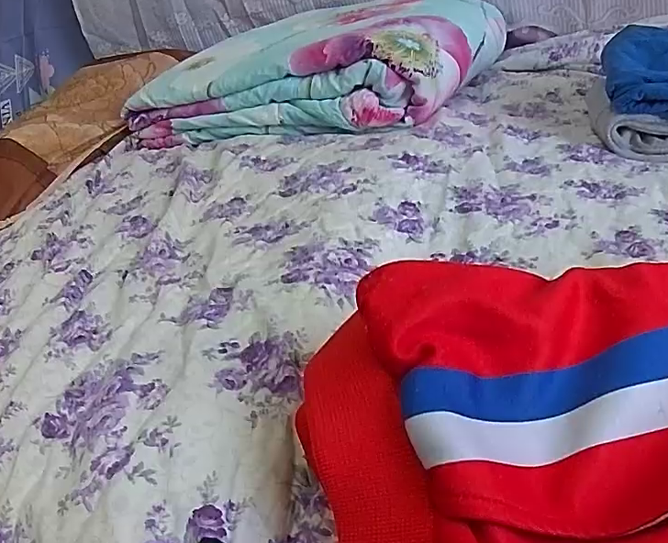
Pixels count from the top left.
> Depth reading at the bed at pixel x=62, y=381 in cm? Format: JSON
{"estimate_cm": 28.6}
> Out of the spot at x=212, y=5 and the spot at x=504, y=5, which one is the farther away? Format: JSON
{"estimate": "spot at x=212, y=5"}
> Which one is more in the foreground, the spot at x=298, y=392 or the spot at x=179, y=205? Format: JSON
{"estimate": "spot at x=298, y=392"}
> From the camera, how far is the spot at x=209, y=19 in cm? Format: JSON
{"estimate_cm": 104.9}
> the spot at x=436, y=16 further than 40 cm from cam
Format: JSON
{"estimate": true}
